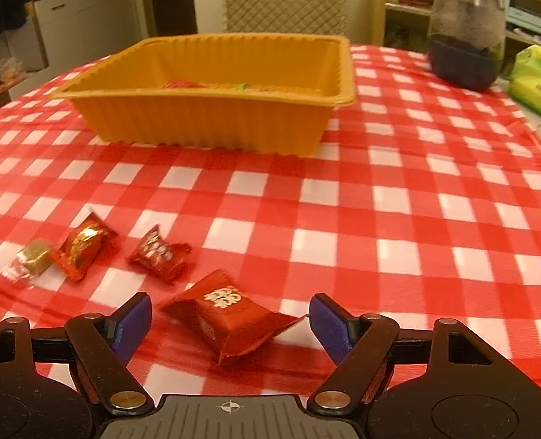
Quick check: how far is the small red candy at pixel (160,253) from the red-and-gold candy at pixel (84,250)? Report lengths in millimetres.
54 mm

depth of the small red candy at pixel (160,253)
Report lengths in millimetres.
196 mm

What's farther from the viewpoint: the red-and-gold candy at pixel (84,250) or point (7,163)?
point (7,163)

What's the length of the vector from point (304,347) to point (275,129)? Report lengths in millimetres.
170 mm

